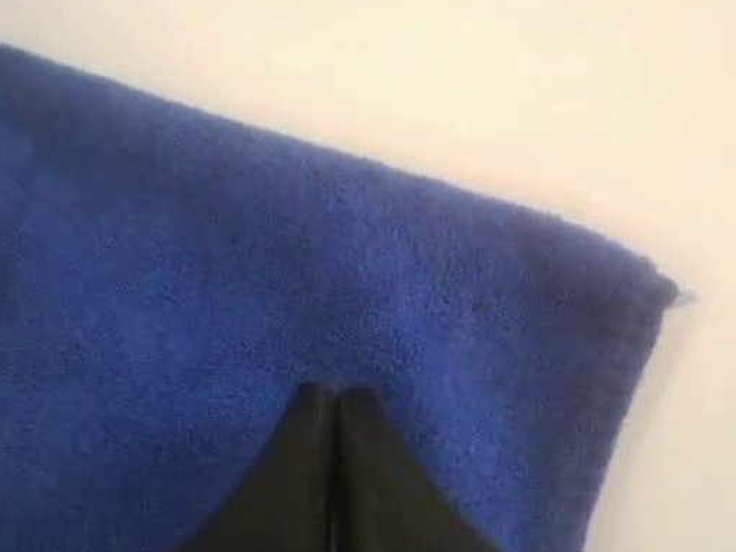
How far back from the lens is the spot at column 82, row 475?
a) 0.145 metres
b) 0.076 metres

a

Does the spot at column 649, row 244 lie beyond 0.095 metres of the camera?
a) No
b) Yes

b

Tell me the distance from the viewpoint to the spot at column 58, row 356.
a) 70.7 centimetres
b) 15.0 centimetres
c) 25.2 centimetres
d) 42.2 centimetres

b

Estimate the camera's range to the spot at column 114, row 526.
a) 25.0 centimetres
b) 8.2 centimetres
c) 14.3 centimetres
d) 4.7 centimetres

c

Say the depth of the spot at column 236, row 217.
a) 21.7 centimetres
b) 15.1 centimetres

b

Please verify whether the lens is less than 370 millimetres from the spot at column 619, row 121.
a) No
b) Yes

b

